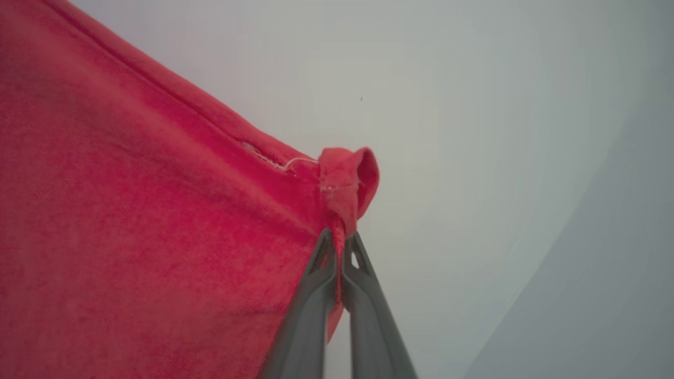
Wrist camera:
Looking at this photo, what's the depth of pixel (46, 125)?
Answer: 142 millimeters
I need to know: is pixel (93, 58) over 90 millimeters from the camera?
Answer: Yes
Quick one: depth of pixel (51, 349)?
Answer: 148 millimeters
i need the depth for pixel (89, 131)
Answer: 145 millimeters
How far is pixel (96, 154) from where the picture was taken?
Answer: 148 millimeters
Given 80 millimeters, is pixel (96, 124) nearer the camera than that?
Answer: No
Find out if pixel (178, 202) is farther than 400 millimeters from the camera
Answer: No
